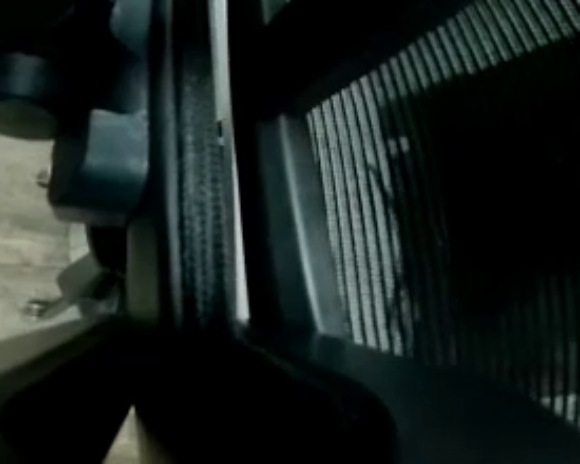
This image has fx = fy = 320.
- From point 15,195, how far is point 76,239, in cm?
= 24.4
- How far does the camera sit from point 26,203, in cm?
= 72.2
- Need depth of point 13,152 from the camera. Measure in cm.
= 68.3
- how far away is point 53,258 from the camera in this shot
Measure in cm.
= 79.5
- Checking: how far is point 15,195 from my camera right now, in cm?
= 69.4
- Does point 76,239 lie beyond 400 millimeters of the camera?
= yes
